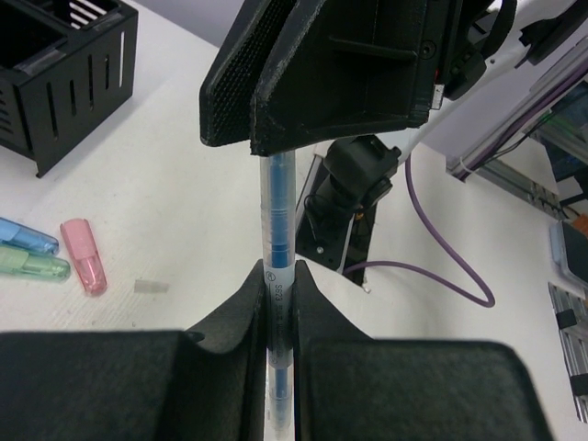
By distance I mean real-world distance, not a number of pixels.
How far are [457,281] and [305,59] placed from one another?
0.569m

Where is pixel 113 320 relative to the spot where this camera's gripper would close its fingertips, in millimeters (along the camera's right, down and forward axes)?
(-176, 72, 204)

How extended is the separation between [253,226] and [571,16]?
0.419 meters

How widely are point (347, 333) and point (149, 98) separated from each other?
55.0cm

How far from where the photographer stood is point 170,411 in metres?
0.042

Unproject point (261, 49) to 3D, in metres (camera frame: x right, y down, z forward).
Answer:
(-0.009, -0.043, 0.088)

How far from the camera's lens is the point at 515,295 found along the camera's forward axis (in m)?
0.625

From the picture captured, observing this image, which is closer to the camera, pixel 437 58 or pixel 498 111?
pixel 437 58

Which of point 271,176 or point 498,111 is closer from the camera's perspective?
point 271,176

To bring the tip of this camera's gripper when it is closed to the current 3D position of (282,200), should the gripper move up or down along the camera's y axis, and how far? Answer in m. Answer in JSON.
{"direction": "up", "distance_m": 0.031}

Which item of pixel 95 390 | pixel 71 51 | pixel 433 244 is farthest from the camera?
pixel 433 244

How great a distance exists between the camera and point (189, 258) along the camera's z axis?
0.420m

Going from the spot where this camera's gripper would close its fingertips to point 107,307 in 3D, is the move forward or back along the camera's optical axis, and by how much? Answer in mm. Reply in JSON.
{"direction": "forward", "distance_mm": 207}

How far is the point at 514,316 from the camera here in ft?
1.951

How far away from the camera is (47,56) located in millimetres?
330

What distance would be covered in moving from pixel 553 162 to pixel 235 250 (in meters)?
1.190

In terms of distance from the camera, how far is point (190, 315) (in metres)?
0.385

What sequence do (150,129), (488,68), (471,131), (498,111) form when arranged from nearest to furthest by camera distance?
(488,68) < (150,129) < (498,111) < (471,131)

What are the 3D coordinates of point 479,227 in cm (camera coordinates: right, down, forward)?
(34.8, 0.8, 69.0)

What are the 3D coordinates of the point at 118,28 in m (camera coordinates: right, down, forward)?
(-0.206, -0.220, 0.401)

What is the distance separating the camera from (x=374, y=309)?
482 millimetres

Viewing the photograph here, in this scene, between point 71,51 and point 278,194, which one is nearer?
point 278,194

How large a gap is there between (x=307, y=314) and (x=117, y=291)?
342 mm

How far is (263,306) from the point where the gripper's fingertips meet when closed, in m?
0.037

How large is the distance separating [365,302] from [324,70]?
1.372 feet

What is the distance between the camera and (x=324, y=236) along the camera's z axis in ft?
1.664

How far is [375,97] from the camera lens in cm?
12.5
